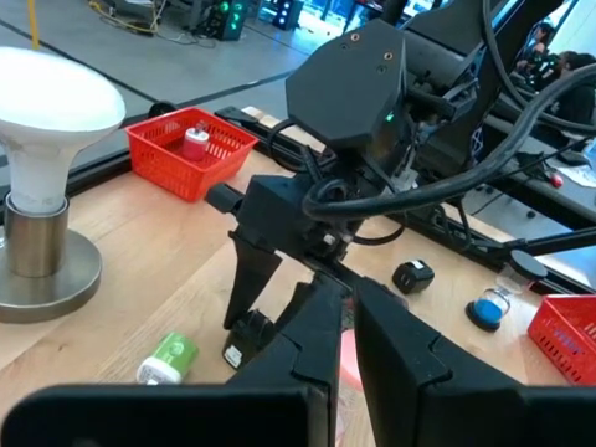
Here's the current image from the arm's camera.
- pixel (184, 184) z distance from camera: 48 centimetres.
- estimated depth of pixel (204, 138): 56 centimetres.
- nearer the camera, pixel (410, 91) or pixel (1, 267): Pixel (410, 91).
